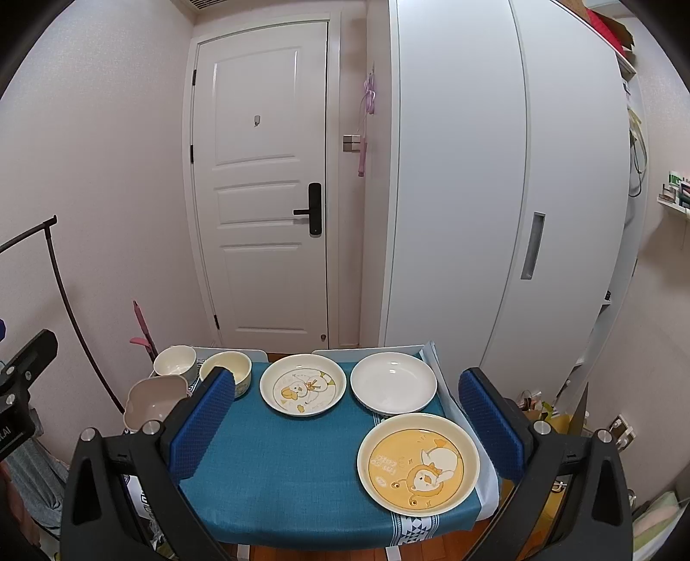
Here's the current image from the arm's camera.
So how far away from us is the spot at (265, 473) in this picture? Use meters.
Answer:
0.306 m
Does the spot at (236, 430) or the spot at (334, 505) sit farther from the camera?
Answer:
The spot at (236, 430)
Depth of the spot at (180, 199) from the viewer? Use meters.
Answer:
1.041 m
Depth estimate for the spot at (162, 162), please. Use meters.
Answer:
0.836 m
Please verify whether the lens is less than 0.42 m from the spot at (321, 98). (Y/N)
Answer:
N
